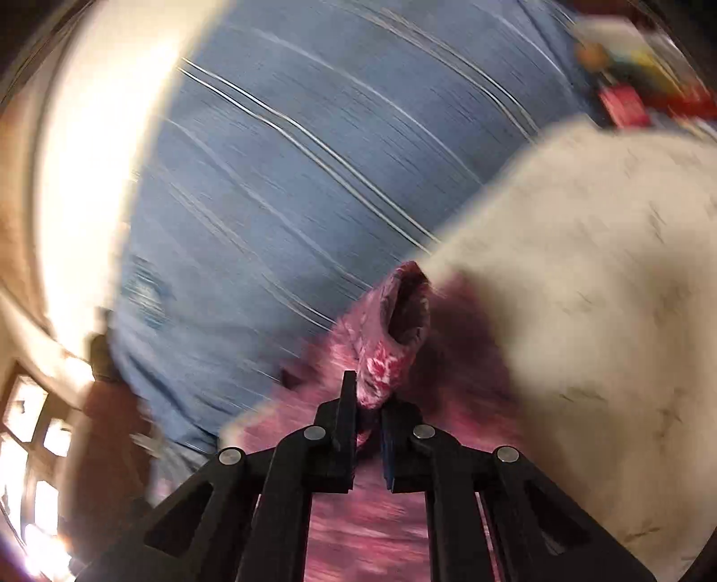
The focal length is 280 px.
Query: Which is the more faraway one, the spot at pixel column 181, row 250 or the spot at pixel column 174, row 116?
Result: The spot at pixel column 181, row 250.
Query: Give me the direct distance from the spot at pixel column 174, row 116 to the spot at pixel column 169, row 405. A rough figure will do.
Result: 66 centimeters.
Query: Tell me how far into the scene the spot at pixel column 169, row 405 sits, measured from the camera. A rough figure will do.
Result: 55 centimeters.
